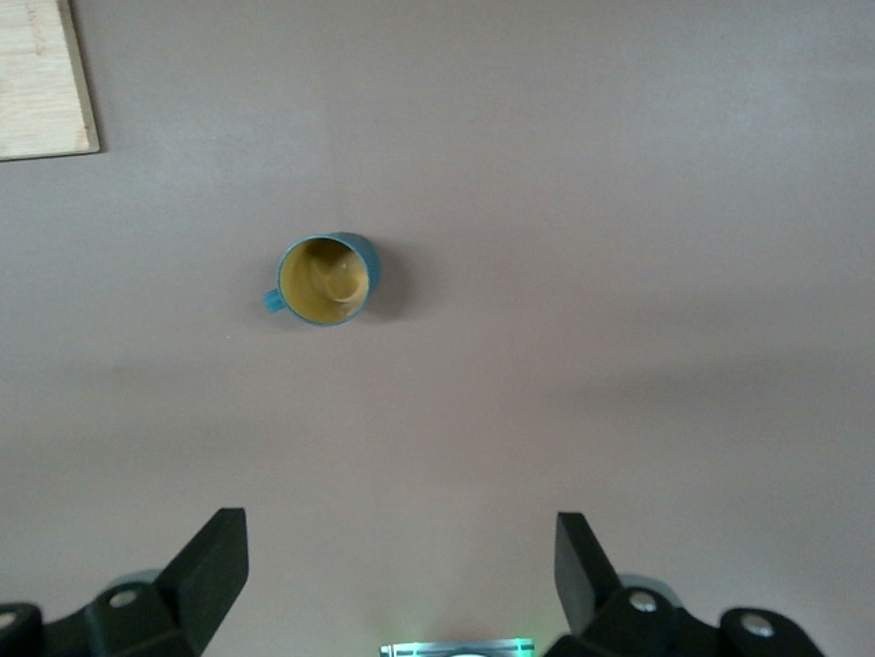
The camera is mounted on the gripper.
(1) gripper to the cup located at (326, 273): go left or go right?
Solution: left
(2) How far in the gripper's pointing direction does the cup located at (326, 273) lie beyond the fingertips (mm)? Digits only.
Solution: 408
